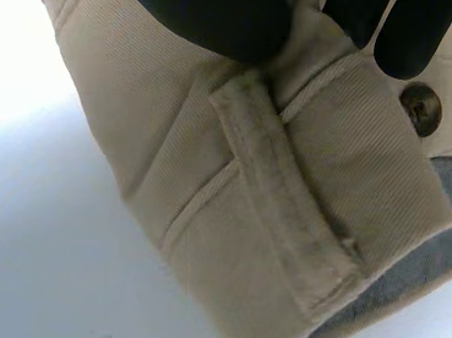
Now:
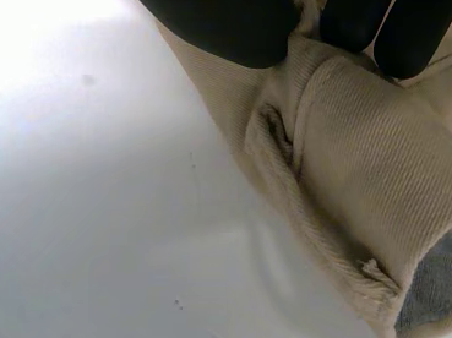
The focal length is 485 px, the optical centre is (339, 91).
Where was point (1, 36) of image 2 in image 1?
[7, 36]
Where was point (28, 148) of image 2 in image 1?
[35, 135]
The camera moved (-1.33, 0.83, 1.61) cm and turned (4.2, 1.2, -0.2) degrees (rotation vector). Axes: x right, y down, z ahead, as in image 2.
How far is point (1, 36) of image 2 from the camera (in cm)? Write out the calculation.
Same point in image 1: (7, 36)
Lens distortion: too large to triangulate
Depth ~ 12.7 cm
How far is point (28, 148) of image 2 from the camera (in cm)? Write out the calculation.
Same point in image 1: (35, 135)
Lens distortion: small
Corrected for the turn = (35, 135) rotated by (-4.2, -1.2, 0.2) degrees = (17, 171)
Parallax in y = 171 - 148 = 23 px
Pixels from centre = 171 - 91 = 80 px
Depth = (focal length * move down - pixels from centre * move ahead) / parallax = (485 * 0.83 - 80 * 1.61) / 23 = (402.55 - 128.8) / 23 = 273.75 / 23 = 11.9 cm
